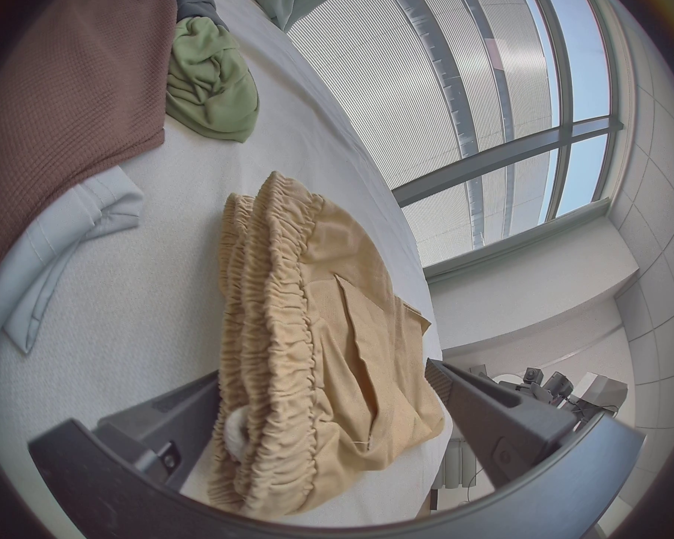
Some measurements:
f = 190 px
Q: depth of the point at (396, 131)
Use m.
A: 1.010 m
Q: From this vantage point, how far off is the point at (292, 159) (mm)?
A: 202 mm
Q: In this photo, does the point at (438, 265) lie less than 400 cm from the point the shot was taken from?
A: yes
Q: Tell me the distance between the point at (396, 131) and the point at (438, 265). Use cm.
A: 137.5 cm
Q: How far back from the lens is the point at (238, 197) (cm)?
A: 9.6 cm
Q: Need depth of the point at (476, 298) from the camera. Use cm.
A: 169.2 cm
